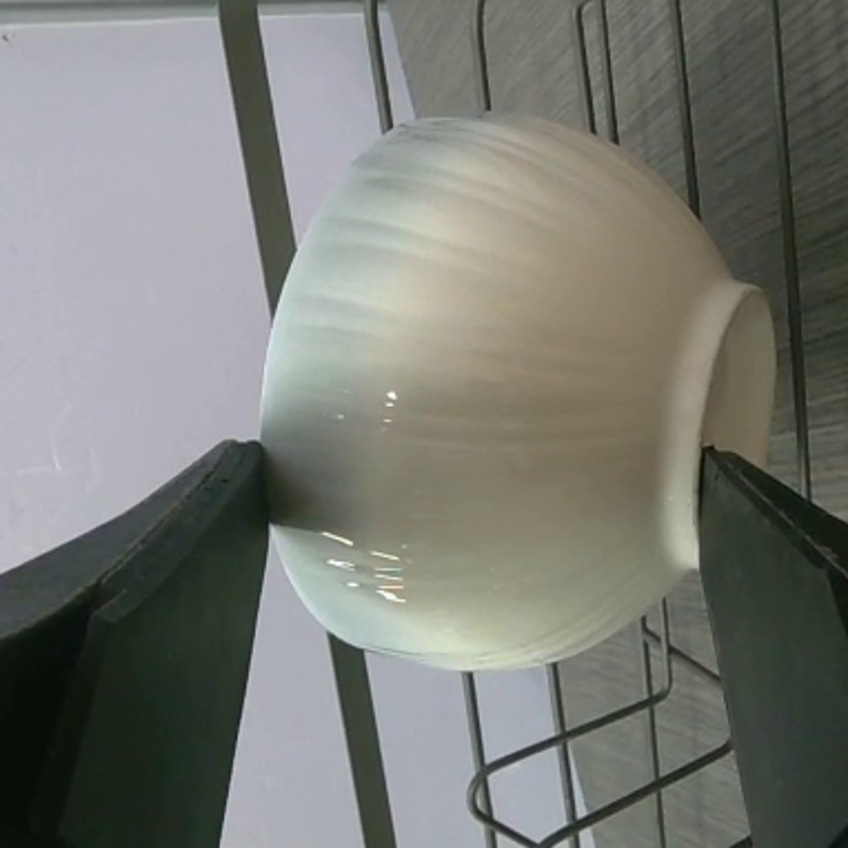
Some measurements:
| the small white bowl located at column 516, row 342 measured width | 9 centimeters |
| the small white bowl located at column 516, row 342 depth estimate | 12 centimeters |
